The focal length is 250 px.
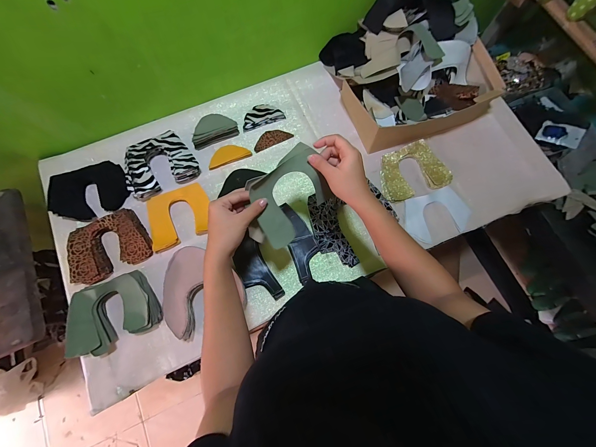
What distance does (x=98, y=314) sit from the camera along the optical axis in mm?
533

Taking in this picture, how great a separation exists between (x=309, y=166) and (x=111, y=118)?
545 mm

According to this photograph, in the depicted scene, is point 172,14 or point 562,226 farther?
point 562,226

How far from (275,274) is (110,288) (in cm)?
35.3

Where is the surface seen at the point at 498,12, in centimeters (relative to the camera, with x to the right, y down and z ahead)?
(65.1, -68.8, 82.7)

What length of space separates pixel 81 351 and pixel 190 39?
0.67 meters

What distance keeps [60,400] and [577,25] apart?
7.607 feet

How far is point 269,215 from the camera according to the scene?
40.8cm

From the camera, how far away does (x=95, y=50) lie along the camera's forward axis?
489 millimetres

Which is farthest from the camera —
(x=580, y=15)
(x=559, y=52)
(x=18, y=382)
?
(x=18, y=382)

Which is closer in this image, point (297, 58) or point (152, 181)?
point (152, 181)

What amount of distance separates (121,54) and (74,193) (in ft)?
1.13

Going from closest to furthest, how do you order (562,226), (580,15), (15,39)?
(15,39), (580,15), (562,226)

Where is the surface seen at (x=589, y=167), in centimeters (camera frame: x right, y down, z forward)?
(86.0, -16.5, 74.9)

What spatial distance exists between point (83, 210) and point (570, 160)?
1.34 meters

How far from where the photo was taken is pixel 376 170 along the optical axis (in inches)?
26.01

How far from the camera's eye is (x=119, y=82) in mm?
556

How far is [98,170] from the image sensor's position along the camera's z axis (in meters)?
0.62

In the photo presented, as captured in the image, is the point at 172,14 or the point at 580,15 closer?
the point at 172,14

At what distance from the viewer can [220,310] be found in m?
0.36

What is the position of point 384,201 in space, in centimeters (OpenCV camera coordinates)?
(20.8, -5.4, 60.9)

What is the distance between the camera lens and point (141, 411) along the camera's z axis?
118.4 cm

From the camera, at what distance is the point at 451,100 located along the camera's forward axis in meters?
0.65
